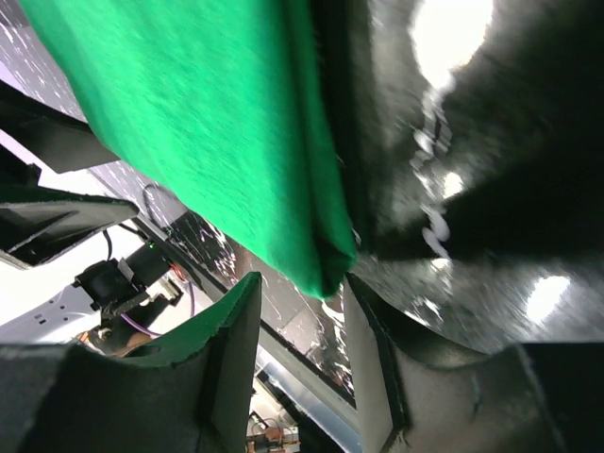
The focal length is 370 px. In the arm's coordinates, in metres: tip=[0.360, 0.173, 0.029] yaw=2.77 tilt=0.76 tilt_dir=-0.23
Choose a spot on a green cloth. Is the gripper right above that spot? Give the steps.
Green cloth: pixel (200, 90)
Spot straight below the gripper: (301, 278)
Offset right in the image: about -0.039 m
Offset up in the image: about 0.069 m
Image right, in the arm's axes = (cos(yaw), sin(yaw)) = (cos(2.77), sin(2.77)) = (-0.932, 0.363)
Image up, in the arm's axes = (-sin(yaw), cos(yaw)) = (-0.363, -0.932)
Move = offset right * image right + offset up * image up = -0.039 * (-0.932, 0.363) + 0.069 * (-0.363, -0.932) = (0.011, -0.078) m
Target = tip + move = (0.360, 0.173) + (0.011, -0.078) = (0.371, 0.095) m
Length of the move = sqrt(0.011^2 + (-0.078)^2) = 0.079 m
Lined up (within 0.02 m)? 0.079 >= 0.02, so no
